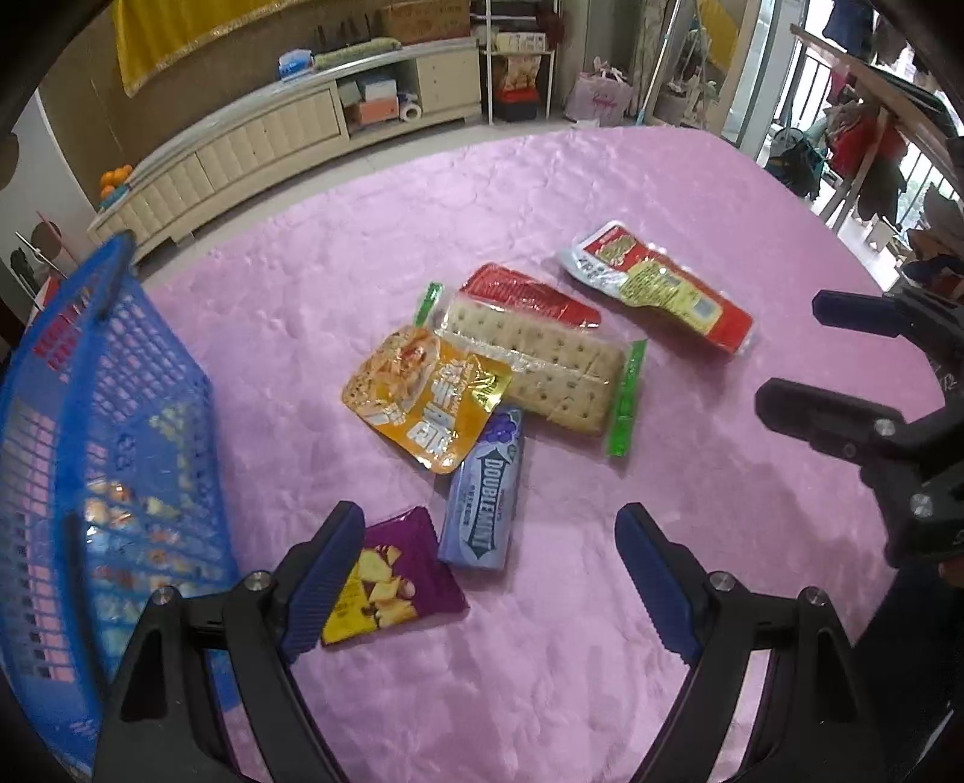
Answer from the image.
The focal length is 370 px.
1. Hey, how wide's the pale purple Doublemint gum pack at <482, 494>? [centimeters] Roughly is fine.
3 centimeters
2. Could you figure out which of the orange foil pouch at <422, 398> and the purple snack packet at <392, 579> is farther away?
The orange foil pouch
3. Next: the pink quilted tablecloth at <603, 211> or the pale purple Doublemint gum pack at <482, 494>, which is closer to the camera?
The pale purple Doublemint gum pack
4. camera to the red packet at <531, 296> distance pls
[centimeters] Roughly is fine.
22 centimeters
